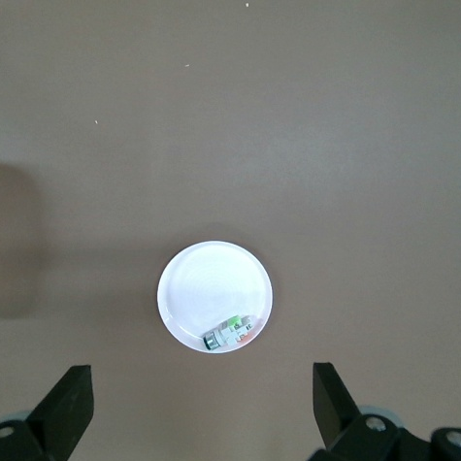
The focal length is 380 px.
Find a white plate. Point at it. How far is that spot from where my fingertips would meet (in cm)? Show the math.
Where the fingertips would meet: pixel (202, 371), depth ≈ 16.4 cm
White plate: pixel (215, 281), depth ≈ 61.4 cm
Ahead = object depth - fingertip depth = 61.4 - 16.4 = 45.0 cm
Right of the fingertips ≈ -0.8 cm
Down from the fingertips ≈ 1.8 cm
Straight-line distance = √(ahead² + right² + down²) = √(45.0² + (-0.8)² + 1.8²) = 45.0 cm
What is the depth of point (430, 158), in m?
0.594
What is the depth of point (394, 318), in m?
0.622
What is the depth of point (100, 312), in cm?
62.2
